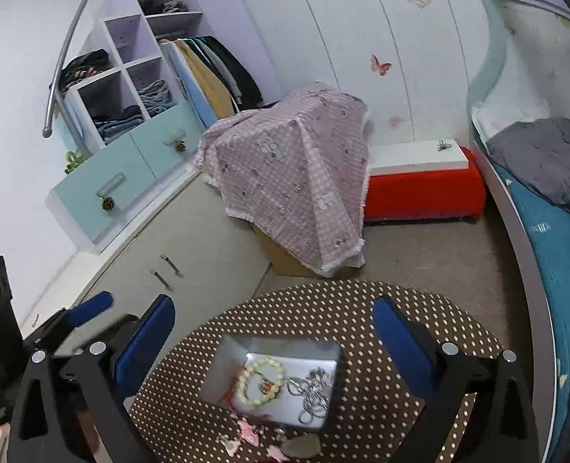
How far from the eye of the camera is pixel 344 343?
28.2 cm

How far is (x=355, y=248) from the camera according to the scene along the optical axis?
0.929 m

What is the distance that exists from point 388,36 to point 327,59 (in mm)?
390

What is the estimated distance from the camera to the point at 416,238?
48.38 inches

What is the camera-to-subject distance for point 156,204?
0.818 m

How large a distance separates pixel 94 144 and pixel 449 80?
5.585ft

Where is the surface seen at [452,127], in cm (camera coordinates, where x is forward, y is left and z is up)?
(111.0, -99.7, 60.5)

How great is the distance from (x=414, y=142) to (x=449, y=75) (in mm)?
485

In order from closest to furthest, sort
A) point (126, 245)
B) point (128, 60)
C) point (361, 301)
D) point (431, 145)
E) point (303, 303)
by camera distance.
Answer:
point (361, 301) → point (303, 303) → point (126, 245) → point (128, 60) → point (431, 145)

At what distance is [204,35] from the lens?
3.628ft

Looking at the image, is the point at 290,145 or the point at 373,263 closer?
the point at 290,145

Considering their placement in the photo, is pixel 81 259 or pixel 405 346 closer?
pixel 405 346

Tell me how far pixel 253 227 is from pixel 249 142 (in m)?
0.471

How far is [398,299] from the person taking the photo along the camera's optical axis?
296 millimetres

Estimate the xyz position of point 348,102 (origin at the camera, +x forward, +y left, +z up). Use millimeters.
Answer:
(1076, -324, 634)

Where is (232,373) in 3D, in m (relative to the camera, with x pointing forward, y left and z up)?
(0.273, 0.064, -0.182)

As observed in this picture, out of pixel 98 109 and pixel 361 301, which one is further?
pixel 98 109

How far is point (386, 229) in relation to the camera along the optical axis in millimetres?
1368

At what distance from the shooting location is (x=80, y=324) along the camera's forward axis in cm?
16.2

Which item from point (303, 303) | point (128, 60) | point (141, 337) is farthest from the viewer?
point (128, 60)

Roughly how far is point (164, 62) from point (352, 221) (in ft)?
3.708

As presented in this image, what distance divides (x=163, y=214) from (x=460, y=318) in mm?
885

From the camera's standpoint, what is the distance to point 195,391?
0.285 m
